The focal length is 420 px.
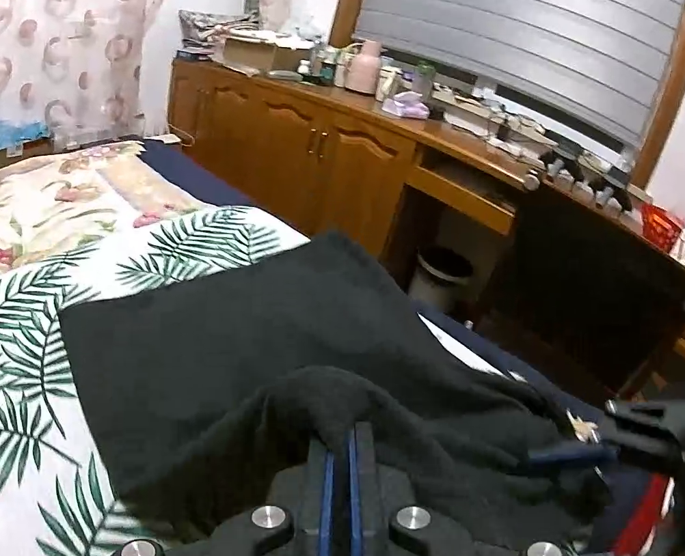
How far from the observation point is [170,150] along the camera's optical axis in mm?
1328

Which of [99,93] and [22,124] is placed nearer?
[22,124]

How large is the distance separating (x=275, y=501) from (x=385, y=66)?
175.9 cm

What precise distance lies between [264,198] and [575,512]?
1.707 meters

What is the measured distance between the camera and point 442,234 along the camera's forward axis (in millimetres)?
1587

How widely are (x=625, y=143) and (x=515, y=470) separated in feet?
5.010

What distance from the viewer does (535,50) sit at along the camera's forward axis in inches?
52.41

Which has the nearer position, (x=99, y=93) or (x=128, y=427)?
(x=128, y=427)

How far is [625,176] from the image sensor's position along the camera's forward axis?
114.1 centimetres

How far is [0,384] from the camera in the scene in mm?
207

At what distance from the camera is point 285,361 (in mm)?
246

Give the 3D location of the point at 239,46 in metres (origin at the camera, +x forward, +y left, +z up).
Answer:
(1.619, 0.439, 1.026)

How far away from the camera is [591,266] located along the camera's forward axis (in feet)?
2.447

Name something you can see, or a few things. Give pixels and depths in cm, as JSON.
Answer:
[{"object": "black cloth", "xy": [244, 344], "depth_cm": 25.8}]

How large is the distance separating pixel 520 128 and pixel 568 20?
1.653 feet

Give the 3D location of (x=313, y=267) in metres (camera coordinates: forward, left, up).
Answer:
(0.342, 0.023, 0.009)

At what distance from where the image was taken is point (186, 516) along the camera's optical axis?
0.169 m

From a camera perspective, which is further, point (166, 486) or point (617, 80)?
point (617, 80)
